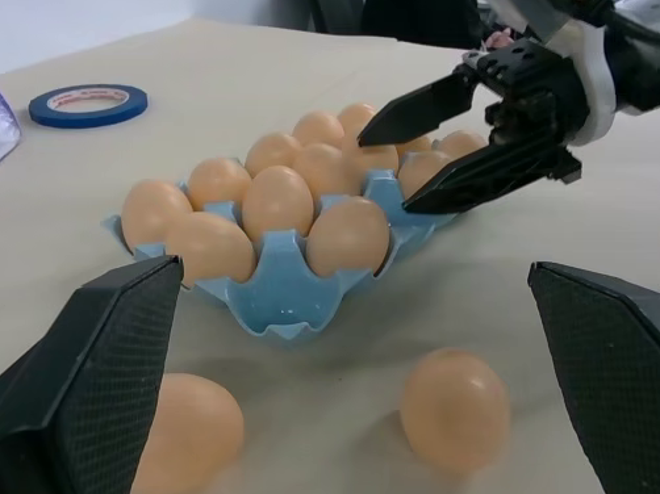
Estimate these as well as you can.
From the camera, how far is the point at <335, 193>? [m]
Approx. 0.293 m.
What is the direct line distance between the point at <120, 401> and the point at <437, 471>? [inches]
Approx. 6.2 in.
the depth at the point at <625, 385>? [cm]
Approx. 7.3 cm.
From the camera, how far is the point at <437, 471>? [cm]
Approx. 19.7 cm.
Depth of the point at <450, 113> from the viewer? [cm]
Approx. 32.1 cm.
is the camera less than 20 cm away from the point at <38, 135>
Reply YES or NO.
NO.
